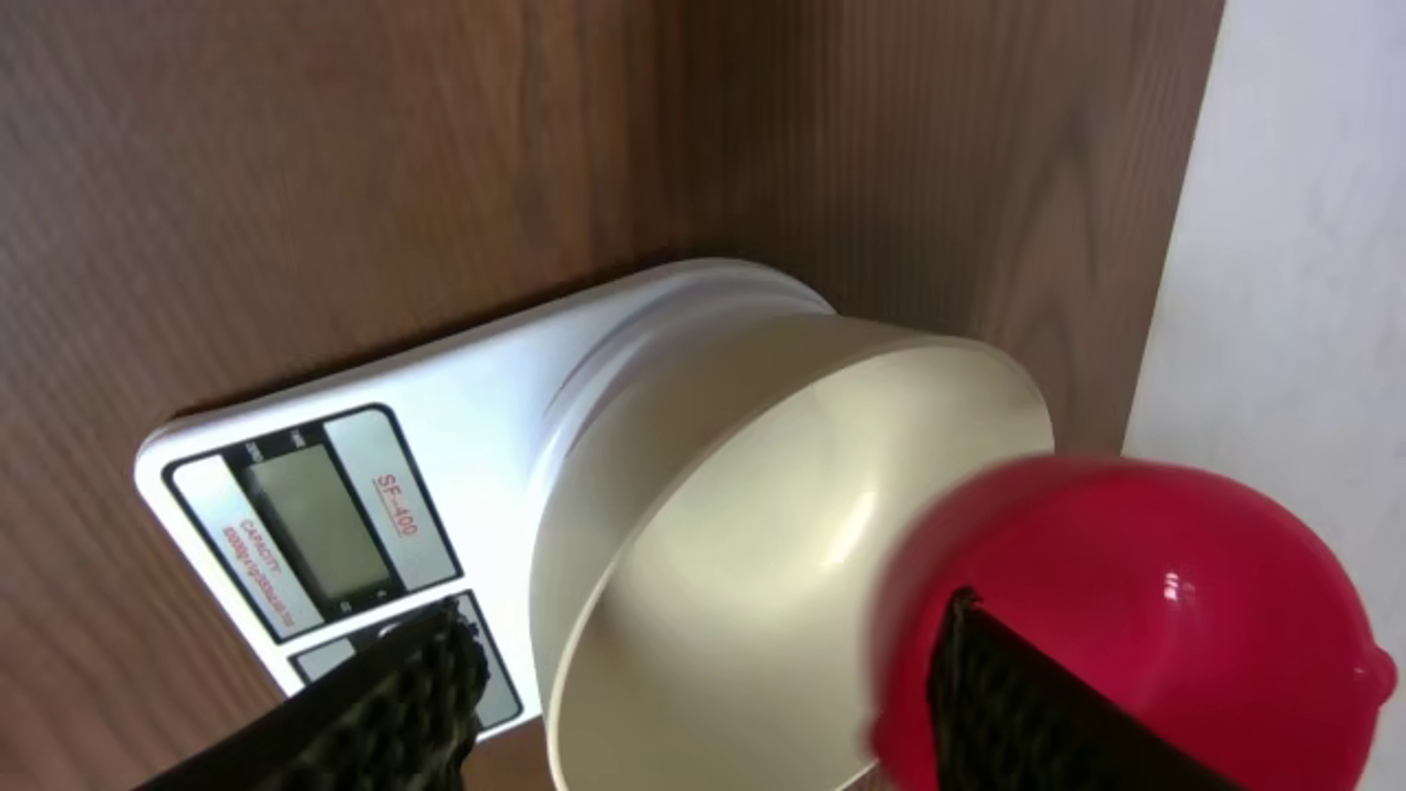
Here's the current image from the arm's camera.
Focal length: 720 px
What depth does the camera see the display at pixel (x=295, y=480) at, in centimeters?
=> 18.8 cm
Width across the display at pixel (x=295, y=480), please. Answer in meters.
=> 0.019 m
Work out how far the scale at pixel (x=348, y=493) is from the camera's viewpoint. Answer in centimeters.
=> 19.6 cm
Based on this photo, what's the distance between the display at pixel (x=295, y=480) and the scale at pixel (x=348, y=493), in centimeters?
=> 1.4 cm
